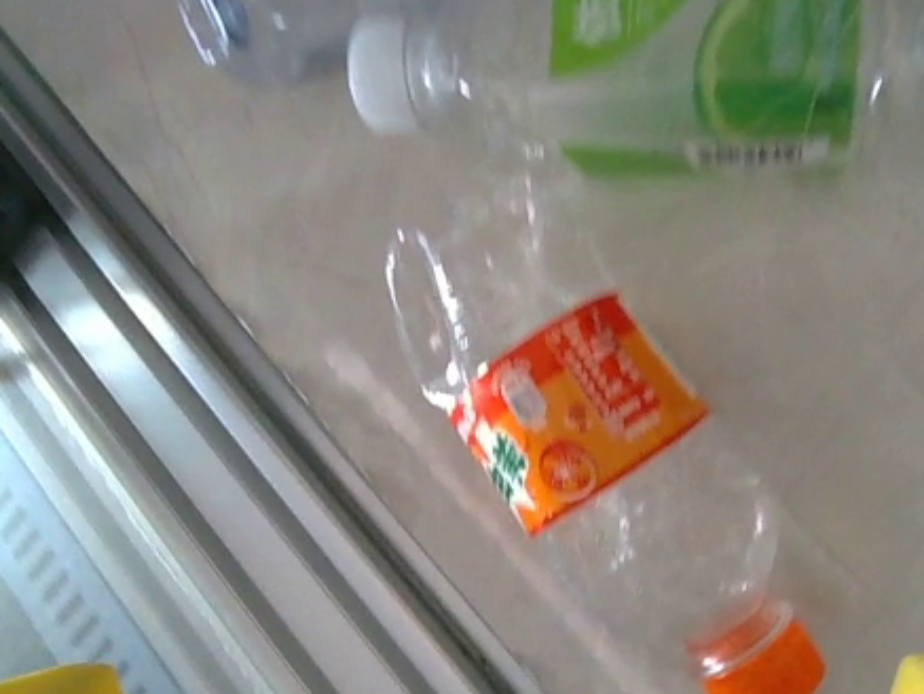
Operator: Suppose a pointer is wrongly resting on the green-label bottle @ (713,30) instead of the metal rail @ (142,409). To fix it, should it slide right or left in the picture?
Robot: left
Operator: Pushing it away from the image centre, which direction does the metal rail @ (142,409) go: left or right?
Robot: left
Operator: Which of the green-label bottle @ (713,30) or the metal rail @ (142,409) leaves more empty space between itself and the top of the image?
Robot: the metal rail
